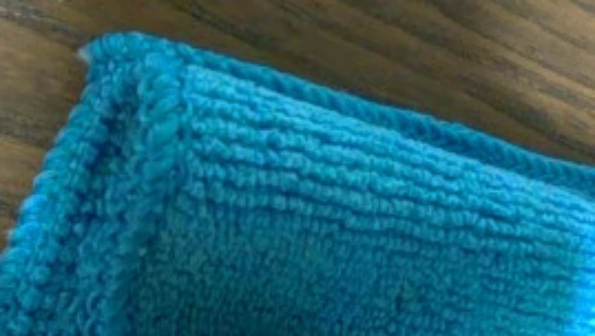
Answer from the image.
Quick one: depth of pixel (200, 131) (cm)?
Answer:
Depth: 8.1 centimeters.
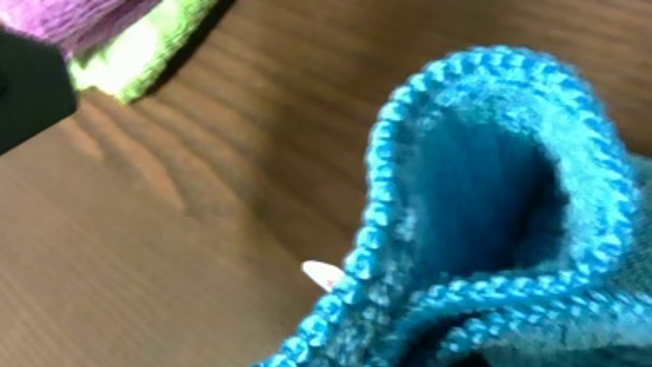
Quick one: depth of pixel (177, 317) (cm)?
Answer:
Depth: 20.5 centimeters.
